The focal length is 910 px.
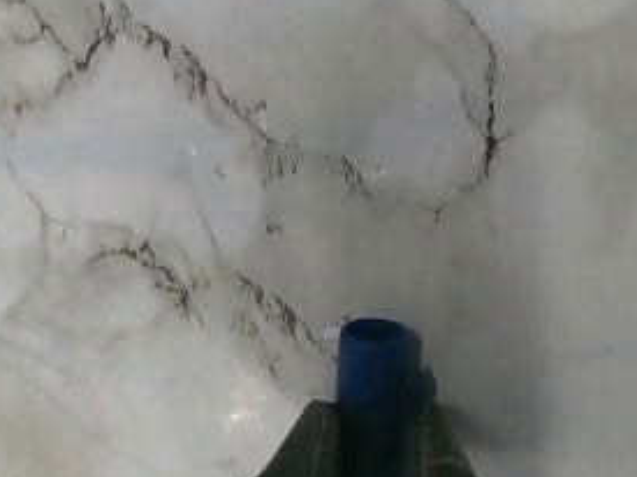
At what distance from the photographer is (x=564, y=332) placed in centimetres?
13.8

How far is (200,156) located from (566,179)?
5.7cm

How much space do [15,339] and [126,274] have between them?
27 mm

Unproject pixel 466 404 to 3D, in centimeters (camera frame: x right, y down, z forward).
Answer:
(2.4, 2.7, 14.7)

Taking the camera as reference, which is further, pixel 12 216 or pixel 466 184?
pixel 12 216

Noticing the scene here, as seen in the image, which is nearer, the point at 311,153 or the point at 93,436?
the point at 311,153

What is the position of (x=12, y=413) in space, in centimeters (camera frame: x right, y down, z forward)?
(-5.7, 3.3, 17.4)

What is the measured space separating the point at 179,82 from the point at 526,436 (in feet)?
0.259

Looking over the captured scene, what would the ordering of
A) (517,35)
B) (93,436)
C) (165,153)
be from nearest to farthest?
(517,35), (165,153), (93,436)

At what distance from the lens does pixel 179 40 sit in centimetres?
14.2

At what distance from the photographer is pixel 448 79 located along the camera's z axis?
13.2cm

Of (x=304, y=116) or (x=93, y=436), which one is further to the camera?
(x=93, y=436)

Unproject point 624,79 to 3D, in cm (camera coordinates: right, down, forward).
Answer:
(4.3, -2.2, 12.5)

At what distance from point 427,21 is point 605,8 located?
25 mm

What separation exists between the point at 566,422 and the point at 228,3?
0.083 m

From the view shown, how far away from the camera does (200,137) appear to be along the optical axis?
0.146 m

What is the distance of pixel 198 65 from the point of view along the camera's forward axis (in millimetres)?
143

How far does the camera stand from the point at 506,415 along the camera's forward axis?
0.476 feet

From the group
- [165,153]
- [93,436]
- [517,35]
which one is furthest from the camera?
[93,436]

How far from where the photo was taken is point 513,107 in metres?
0.130

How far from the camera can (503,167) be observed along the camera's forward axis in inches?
5.25

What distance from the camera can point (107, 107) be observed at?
149mm
